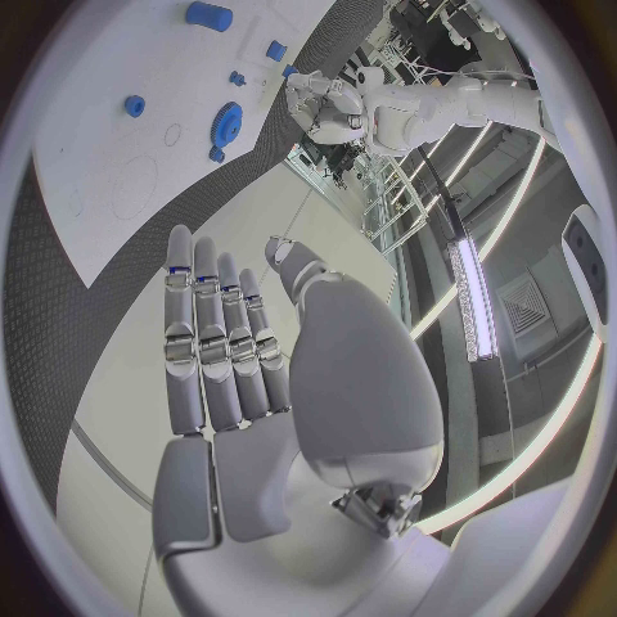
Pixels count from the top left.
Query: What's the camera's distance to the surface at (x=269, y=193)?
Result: 49 inches
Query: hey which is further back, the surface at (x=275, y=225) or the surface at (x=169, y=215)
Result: the surface at (x=275, y=225)
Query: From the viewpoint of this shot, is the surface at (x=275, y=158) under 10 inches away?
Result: no
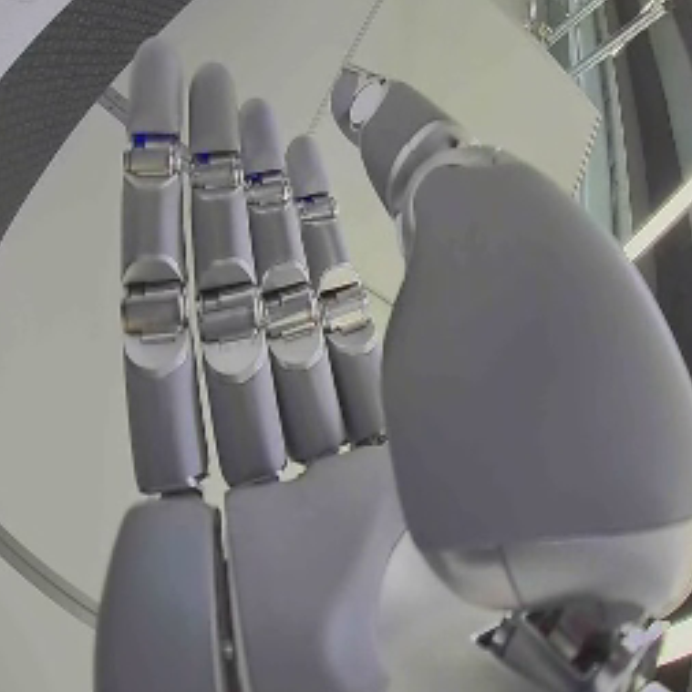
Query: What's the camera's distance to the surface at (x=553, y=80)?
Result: 44 inches
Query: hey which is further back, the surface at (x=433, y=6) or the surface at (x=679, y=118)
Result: the surface at (x=679, y=118)
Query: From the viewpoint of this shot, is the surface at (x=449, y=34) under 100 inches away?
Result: yes
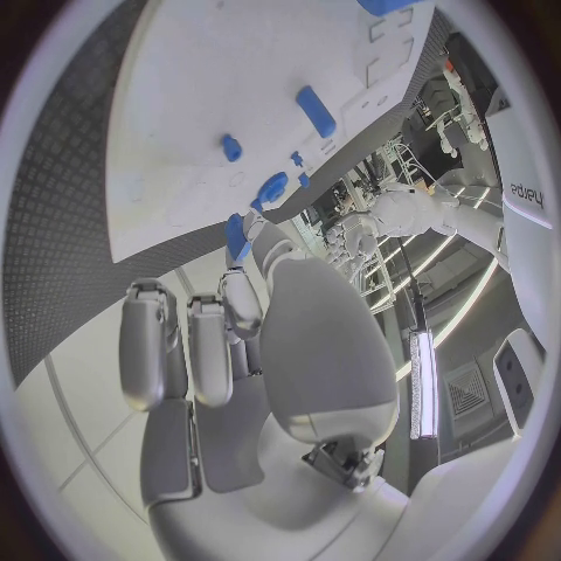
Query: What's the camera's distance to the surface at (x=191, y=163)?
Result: 4 inches
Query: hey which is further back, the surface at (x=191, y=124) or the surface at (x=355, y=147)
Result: the surface at (x=355, y=147)
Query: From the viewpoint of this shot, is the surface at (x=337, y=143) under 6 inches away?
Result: no
